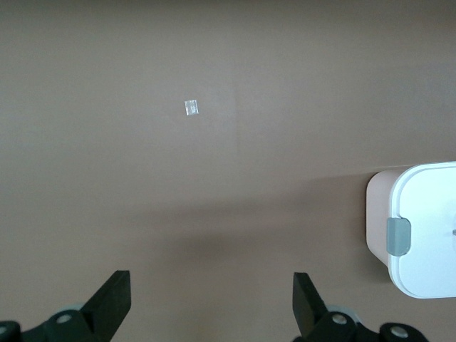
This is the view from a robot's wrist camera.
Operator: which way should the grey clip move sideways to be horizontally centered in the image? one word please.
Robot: left
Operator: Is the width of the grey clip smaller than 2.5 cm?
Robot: no
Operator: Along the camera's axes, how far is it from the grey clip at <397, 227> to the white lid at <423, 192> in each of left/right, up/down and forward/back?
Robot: 4 cm right, 6 cm up and 0 cm back
